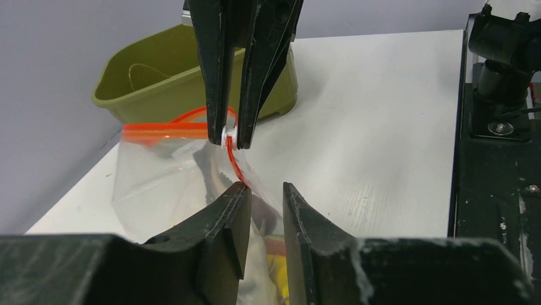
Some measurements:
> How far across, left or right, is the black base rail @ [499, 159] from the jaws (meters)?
right 0.309 m
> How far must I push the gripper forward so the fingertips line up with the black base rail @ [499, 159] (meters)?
0.153 m
